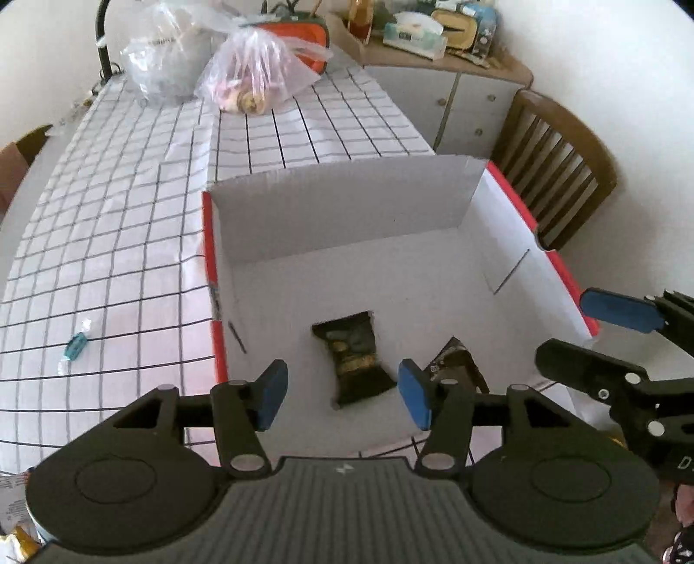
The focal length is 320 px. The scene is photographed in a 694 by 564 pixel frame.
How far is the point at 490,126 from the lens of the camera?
89.4 centimetres

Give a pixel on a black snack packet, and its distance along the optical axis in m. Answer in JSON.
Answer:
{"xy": [358, 358], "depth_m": 0.255}

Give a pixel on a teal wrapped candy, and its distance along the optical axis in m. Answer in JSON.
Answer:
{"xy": [75, 345], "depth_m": 0.247}

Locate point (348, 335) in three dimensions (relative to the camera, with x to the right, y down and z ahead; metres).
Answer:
(0.003, 0.038, 0.269)

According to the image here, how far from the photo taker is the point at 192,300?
0.984 feet

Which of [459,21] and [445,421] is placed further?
[459,21]

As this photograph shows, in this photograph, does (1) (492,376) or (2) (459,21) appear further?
(2) (459,21)

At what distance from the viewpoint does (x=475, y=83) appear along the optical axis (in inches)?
29.43

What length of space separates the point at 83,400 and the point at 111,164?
1.266 ft

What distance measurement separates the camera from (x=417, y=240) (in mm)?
363

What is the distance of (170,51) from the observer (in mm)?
417

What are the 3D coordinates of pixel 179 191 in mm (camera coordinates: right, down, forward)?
(-220, -131, 379)

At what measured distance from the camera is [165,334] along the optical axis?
0.278 meters

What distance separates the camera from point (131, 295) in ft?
0.965

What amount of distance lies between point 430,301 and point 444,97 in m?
0.738

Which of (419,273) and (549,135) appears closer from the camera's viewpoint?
(419,273)

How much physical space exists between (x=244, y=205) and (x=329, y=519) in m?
0.259

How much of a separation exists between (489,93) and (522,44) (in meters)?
0.277

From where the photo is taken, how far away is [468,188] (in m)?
0.324
